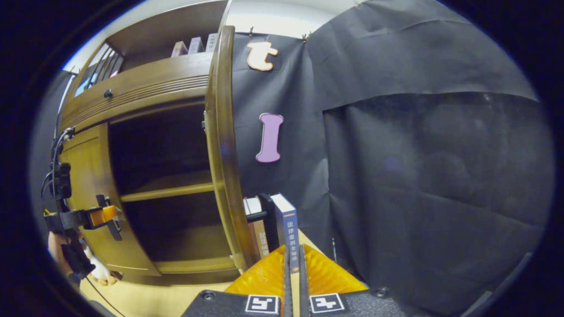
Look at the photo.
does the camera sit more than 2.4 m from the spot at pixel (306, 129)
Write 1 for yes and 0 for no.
0
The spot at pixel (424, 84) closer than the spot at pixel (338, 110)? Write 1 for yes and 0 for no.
1
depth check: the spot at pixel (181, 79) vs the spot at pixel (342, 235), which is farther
the spot at pixel (342, 235)
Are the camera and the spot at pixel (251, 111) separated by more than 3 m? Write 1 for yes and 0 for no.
0
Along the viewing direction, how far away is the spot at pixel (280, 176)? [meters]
1.151 m
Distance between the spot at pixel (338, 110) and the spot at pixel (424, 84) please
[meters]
0.569 m
